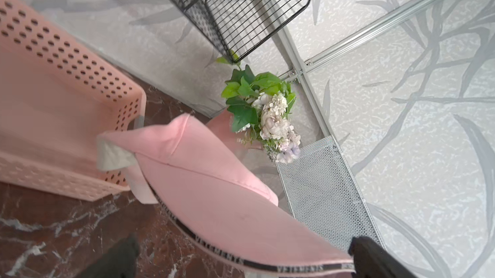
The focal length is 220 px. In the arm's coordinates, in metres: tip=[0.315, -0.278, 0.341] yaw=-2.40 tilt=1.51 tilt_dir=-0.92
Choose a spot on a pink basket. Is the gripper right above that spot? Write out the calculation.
Pink basket: at (25, 95)
Spot straight below the gripper: (214, 259)
Gap right in the picture ~ -0.129 m
Gap up in the picture ~ 0.256 m
Picture right, in the arm's axes = (cos(yaw), sin(yaw)) = (cos(-2.40), sin(-2.40)) = (-0.737, -0.675)
Picture up, in the arm's axes = (-sin(yaw), cos(yaw)) = (0.675, -0.737)
Move = gap right * picture right + gap up * picture up = -0.129 * (-0.737, -0.675) + 0.256 * (0.675, -0.737) = (0.268, -0.102) m
Goal = tip + move = (0.315, -0.278) + (0.268, -0.102) = (0.583, -0.380) m
Length of the move = sqrt(0.268**2 + (-0.102)**2) = 0.287 m
Lined up (within 0.02 m)? 0.287 >= 0.02, so no
